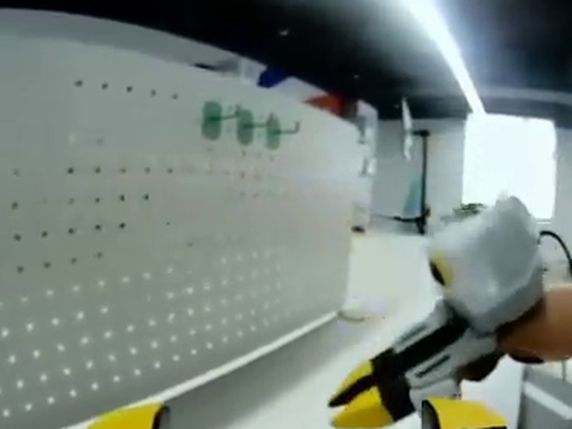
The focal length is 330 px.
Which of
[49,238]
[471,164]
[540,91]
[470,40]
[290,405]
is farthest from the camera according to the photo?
[471,164]

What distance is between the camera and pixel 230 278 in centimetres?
38.8

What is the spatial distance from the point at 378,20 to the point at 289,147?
317.1cm

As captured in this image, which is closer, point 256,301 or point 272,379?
point 272,379

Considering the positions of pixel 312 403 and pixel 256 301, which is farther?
pixel 256 301

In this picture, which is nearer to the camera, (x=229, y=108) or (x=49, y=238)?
(x=49, y=238)

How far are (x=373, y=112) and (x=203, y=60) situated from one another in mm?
2813

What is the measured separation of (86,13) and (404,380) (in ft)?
10.590

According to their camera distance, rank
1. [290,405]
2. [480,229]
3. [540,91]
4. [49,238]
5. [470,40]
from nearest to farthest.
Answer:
[480,229] → [49,238] → [290,405] → [470,40] → [540,91]

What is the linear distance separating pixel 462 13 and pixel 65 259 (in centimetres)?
342.6

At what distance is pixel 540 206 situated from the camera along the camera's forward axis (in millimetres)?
3897

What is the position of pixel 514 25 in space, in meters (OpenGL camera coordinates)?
(2.236, 1.997, -2.248)

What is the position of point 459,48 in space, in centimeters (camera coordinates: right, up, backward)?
(190.6, 193.6, -294.7)

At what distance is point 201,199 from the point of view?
34.5 centimetres

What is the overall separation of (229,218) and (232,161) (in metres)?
0.067

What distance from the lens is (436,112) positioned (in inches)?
185.13

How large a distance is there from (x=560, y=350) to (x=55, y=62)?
447mm

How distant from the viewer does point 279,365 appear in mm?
416

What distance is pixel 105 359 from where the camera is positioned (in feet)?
0.849

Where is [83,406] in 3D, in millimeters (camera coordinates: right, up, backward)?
(-204, -183, -234)

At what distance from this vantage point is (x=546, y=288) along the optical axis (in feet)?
0.574

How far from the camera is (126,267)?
28.0cm

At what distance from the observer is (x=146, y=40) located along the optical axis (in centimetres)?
255.6
